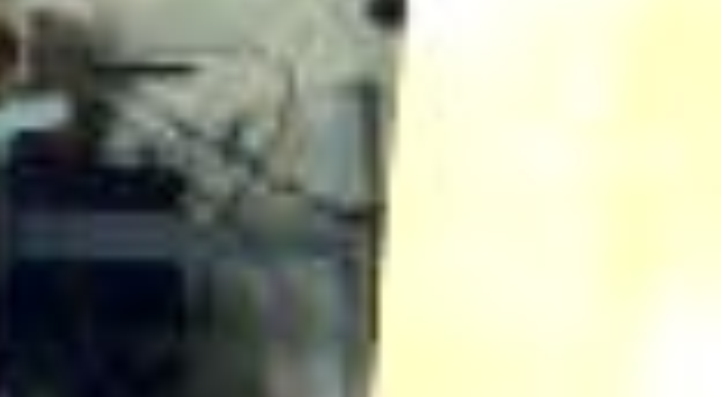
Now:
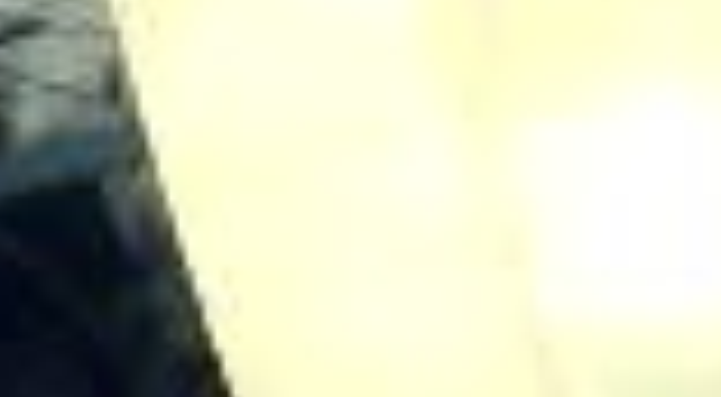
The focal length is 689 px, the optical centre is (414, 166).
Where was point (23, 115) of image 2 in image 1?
[128, 127]
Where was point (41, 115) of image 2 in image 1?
[149, 135]
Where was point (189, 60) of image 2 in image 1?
out of view
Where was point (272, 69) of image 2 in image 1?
out of view
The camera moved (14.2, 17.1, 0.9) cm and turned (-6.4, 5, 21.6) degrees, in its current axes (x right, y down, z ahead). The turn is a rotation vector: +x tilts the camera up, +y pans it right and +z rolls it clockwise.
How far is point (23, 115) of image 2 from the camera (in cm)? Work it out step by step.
In image 1: (128, 127)
Lens distortion: too large to triangulate
Depth by eye ≈ 211.5 cm
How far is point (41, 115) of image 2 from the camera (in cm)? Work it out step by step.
In image 1: (149, 135)
Lens distortion: too large to triangulate
Depth by eye ≈ 203.4 cm
